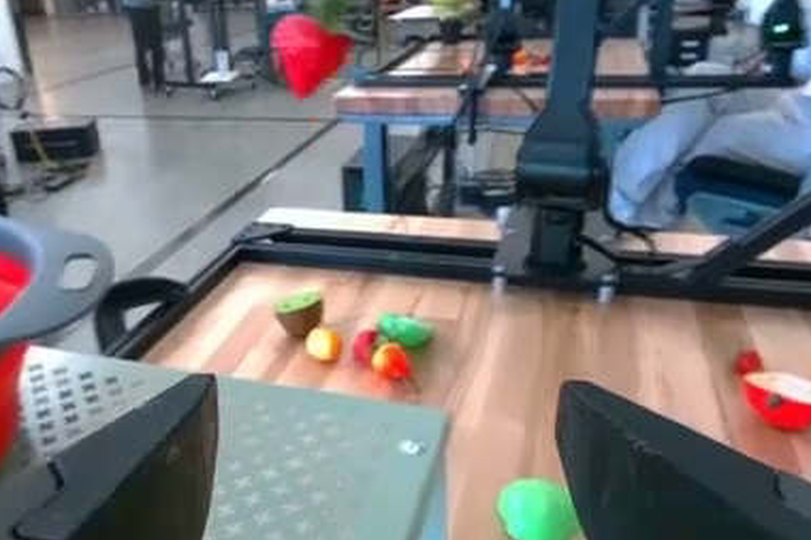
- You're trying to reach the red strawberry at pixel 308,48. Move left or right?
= left
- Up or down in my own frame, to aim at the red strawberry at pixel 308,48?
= up
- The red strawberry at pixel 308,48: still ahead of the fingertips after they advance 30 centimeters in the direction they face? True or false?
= False.
